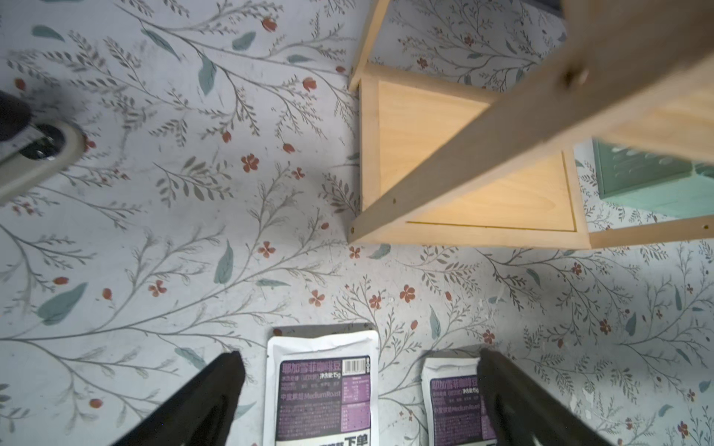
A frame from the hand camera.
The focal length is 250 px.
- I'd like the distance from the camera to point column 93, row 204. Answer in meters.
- 0.200 m
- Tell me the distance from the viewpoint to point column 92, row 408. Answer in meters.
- 0.178 m
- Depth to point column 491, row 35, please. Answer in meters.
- 0.360 m
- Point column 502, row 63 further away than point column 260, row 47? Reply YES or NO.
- YES
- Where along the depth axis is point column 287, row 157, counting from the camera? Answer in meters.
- 0.249 m
